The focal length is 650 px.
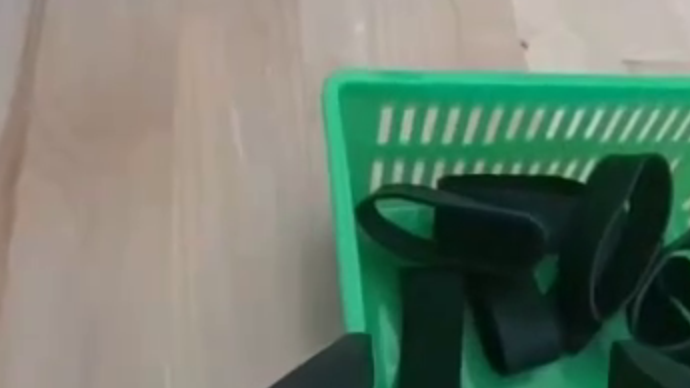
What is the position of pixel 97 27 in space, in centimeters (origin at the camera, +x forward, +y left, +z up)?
(26.2, 9.1, 6.1)

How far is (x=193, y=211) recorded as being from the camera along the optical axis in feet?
0.74

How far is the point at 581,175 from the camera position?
0.23m

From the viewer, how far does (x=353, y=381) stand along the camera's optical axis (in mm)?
85

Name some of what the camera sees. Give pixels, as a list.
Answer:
- green basket (595, 385)

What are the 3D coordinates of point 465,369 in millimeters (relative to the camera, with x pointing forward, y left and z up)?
(200, -38, -56)

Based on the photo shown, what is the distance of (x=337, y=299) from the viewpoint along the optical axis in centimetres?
21.3

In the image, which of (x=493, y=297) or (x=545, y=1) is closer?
(x=493, y=297)

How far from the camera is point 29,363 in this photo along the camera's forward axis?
7.73 inches

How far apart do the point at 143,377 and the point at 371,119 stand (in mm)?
102

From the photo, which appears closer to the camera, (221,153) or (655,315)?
(655,315)

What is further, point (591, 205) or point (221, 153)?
point (221, 153)

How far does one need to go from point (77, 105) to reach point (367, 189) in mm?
107

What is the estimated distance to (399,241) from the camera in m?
0.20

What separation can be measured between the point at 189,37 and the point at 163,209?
0.247 ft

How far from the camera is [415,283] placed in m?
0.20

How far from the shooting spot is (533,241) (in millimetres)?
188

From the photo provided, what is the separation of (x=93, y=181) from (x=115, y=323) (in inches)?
2.02
